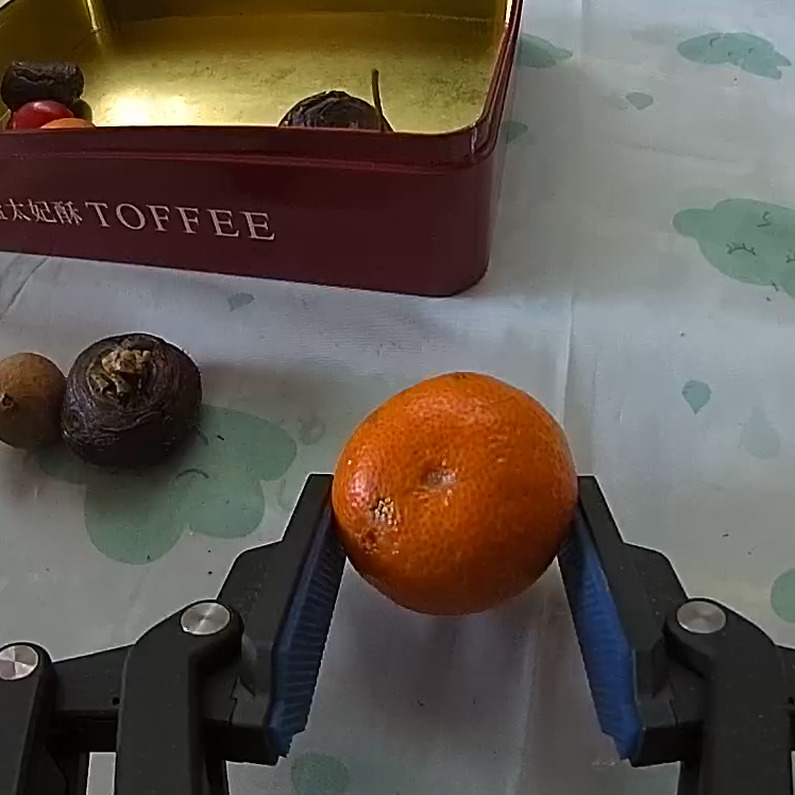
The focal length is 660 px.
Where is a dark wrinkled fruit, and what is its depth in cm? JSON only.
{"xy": [132, 390], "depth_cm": 13.6}
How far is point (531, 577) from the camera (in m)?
0.100
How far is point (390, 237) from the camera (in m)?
0.164
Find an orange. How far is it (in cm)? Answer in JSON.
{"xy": [456, 480], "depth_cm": 9.7}
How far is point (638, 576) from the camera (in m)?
0.085
